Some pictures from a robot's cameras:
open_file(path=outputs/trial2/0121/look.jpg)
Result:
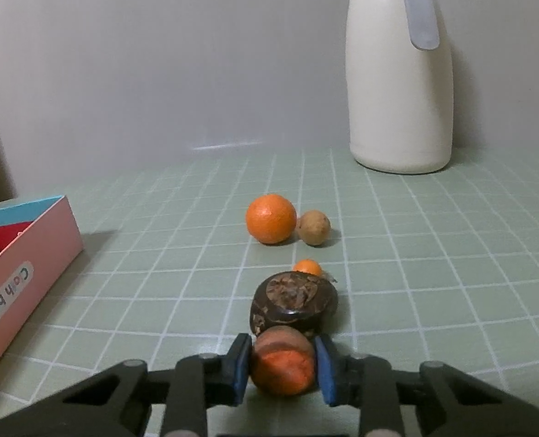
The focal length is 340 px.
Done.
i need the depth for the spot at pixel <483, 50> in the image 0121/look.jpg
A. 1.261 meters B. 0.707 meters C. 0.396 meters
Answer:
C
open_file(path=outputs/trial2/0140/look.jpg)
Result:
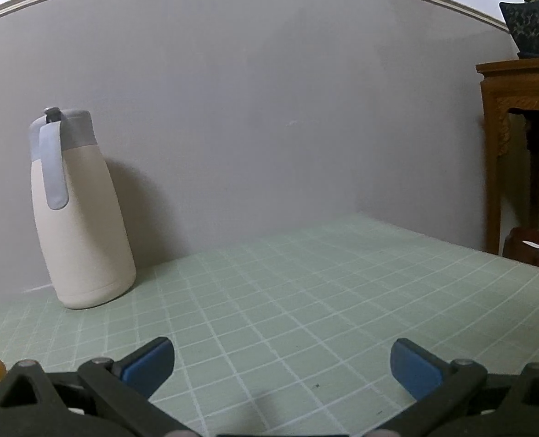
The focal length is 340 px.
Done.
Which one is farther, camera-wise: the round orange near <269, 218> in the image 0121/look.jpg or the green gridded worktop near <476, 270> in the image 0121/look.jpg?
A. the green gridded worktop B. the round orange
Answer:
B
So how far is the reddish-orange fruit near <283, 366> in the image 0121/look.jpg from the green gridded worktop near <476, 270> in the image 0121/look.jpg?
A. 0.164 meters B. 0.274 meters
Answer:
A
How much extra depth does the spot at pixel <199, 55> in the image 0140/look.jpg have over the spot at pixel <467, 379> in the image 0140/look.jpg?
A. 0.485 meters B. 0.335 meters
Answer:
A
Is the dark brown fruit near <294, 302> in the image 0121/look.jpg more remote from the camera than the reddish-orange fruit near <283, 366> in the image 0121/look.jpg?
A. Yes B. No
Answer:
A
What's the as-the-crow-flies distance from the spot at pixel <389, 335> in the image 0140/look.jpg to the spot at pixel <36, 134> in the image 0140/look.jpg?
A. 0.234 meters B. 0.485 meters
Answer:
B
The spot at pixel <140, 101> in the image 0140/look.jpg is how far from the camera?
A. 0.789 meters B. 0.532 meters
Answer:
B
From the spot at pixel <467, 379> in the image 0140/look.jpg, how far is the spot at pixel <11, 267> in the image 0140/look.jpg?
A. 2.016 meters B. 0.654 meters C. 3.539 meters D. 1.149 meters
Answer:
B
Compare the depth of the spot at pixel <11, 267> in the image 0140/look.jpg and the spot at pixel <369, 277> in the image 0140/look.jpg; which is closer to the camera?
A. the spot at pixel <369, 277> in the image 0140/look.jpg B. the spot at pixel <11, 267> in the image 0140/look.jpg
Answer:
A
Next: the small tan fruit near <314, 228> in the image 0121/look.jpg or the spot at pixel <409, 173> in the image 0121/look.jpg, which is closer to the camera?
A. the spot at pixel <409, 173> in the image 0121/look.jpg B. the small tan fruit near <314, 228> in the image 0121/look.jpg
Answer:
B
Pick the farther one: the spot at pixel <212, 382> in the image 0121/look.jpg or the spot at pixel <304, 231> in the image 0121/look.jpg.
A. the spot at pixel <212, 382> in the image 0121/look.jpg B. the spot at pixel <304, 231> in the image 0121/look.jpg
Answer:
B
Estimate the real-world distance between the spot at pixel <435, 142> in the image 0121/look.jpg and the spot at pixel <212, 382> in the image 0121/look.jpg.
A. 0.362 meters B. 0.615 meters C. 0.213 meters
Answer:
A
